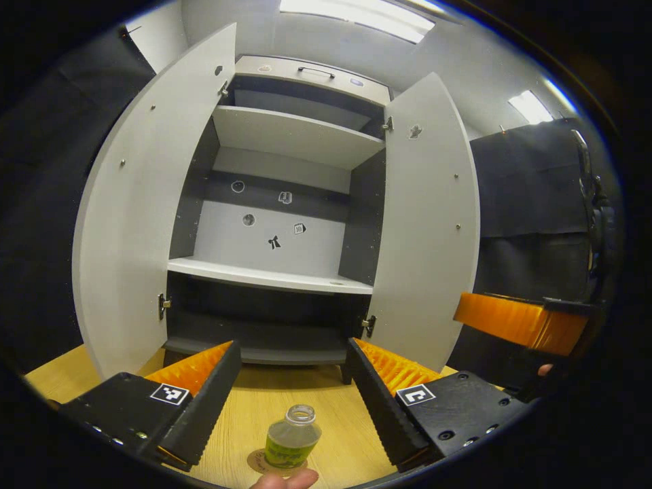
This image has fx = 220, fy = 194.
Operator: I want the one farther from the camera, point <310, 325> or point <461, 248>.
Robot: point <310, 325>
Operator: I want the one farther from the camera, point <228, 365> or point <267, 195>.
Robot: point <267, 195>
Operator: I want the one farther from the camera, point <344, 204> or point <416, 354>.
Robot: point <344, 204>
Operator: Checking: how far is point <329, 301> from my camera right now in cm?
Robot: about 69.4 cm
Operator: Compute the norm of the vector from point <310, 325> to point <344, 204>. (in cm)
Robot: about 46.9 cm
